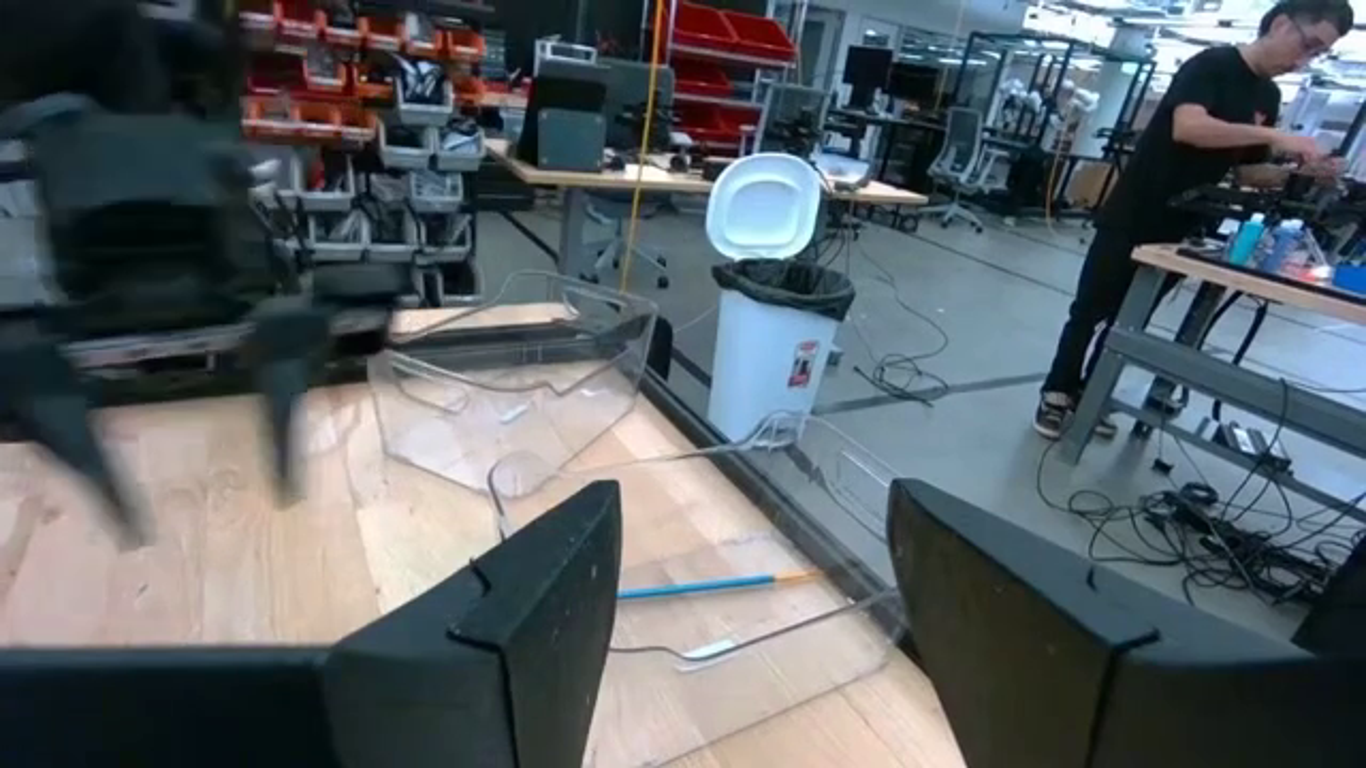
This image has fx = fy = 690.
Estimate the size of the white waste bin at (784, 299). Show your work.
Real span ~ 51.1 cm
Opposite edges: (779, 410), (784, 260)
Span in pixels = sqrt((784 - 779)**2 + (410 - 260)**2) = 150 px
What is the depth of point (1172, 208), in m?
2.326
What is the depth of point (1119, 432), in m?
2.915
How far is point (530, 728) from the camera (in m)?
0.065
